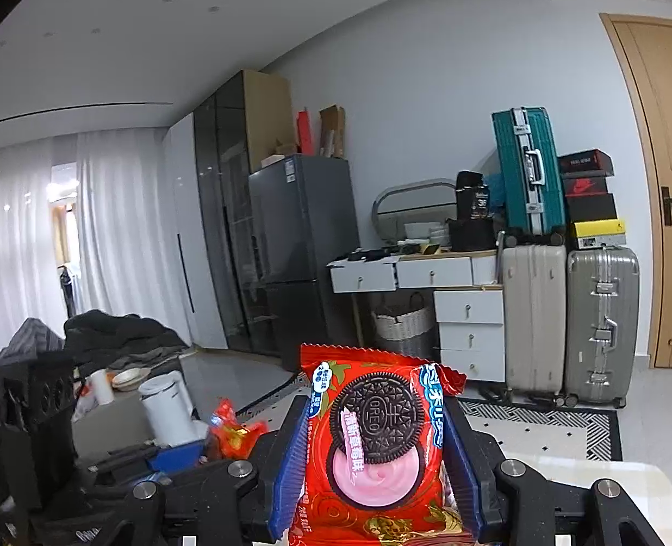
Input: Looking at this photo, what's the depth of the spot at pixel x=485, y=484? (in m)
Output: about 0.06 m
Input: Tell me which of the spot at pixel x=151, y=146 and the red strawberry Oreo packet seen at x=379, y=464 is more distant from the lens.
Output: the spot at pixel x=151, y=146
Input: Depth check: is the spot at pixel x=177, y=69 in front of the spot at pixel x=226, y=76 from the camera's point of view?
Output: yes
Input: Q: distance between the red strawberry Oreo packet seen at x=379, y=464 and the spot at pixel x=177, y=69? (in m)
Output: about 3.11 m
